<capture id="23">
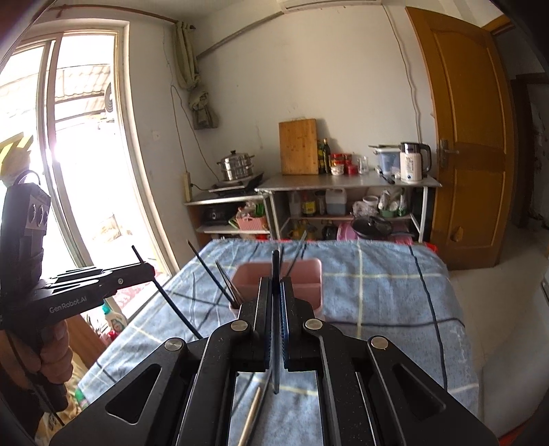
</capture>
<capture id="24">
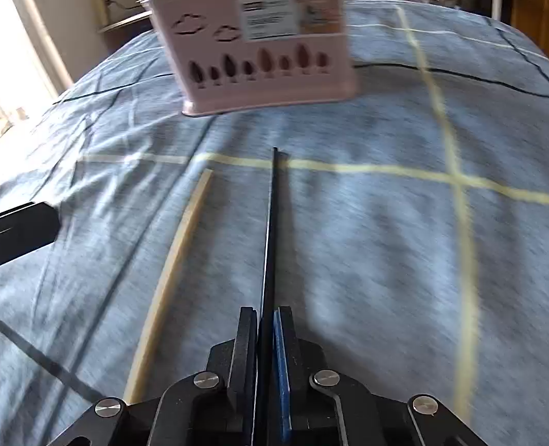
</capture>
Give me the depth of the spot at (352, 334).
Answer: 116 mm.
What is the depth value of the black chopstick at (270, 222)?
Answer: 158 mm.
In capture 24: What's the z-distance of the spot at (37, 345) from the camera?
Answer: 130 mm.
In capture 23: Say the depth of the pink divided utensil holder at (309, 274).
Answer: 358 mm.
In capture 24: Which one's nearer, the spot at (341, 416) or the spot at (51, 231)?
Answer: The spot at (341, 416).
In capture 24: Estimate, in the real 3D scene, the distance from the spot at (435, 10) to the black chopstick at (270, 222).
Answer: 506 mm.
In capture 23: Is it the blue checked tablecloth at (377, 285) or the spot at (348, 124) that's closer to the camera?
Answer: The blue checked tablecloth at (377, 285).
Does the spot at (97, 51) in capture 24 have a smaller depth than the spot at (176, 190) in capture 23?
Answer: Yes.
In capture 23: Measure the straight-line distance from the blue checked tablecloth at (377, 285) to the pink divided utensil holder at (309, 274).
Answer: 203 mm.
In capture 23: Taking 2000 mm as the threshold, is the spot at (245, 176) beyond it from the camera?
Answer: No.
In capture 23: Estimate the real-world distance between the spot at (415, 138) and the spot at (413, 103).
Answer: 288 mm.
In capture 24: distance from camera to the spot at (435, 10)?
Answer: 390 mm.
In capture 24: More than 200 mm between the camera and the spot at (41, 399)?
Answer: No.
